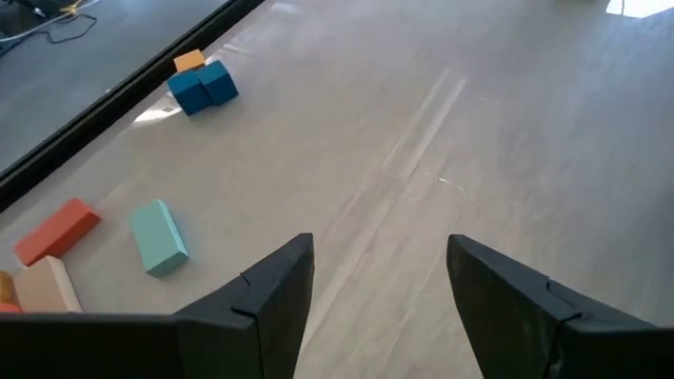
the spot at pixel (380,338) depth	0.234 metres
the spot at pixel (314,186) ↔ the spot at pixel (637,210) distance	0.259 metres
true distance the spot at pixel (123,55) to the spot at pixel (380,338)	2.360 metres
